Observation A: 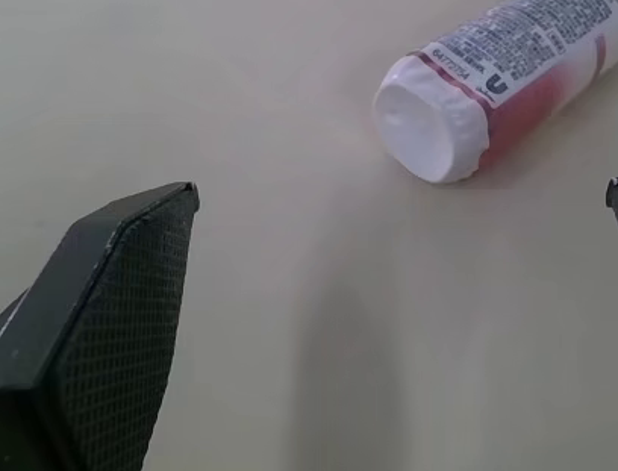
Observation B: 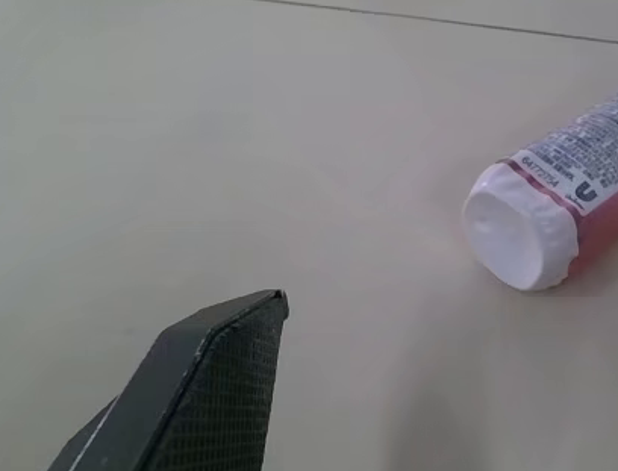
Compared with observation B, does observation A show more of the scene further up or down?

down

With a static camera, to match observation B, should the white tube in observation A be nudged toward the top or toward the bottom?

toward the bottom

